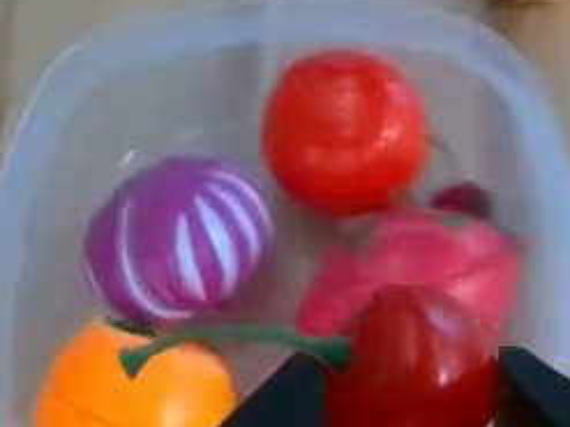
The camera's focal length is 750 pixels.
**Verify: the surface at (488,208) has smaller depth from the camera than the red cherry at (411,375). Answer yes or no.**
No.

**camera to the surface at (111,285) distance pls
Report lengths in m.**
Around 0.215 meters.

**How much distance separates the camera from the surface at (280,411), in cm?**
Around 8.3 centimeters.

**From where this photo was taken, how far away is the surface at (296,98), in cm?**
Around 23.5 centimeters.

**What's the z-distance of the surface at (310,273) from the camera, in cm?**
Around 25.3 centimeters.

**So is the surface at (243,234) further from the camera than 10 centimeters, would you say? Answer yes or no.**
Yes.

